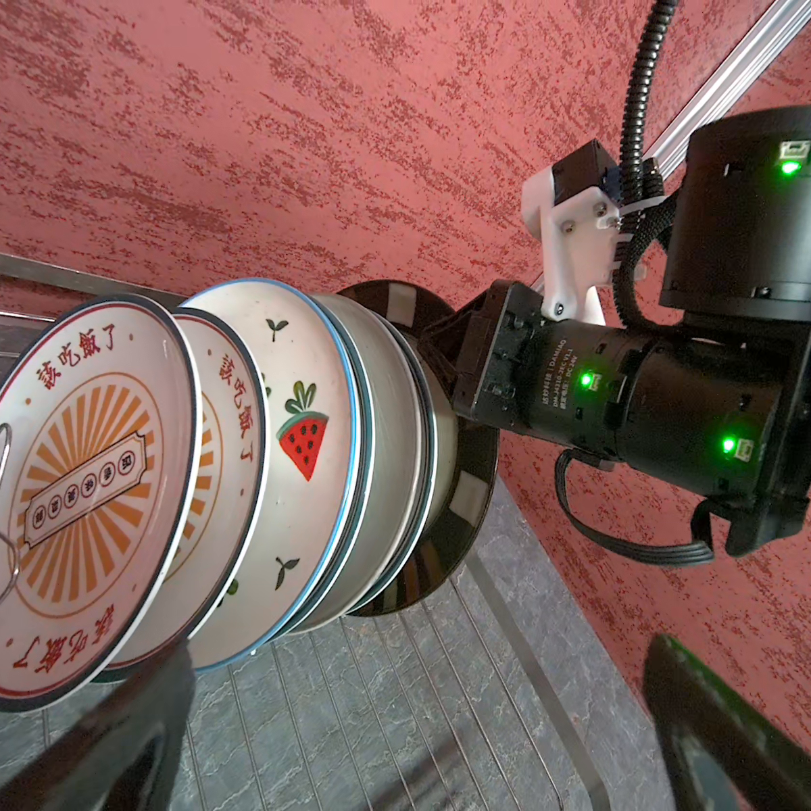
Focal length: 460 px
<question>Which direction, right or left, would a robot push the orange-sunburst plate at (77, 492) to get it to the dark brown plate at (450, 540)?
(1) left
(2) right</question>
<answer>(2) right</answer>
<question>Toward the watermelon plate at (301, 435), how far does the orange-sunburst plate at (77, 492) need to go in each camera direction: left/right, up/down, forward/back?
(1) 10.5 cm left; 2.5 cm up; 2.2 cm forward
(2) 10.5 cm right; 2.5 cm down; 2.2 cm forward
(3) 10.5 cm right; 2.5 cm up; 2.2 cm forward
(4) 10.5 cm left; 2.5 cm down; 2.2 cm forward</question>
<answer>(3) 10.5 cm right; 2.5 cm up; 2.2 cm forward</answer>
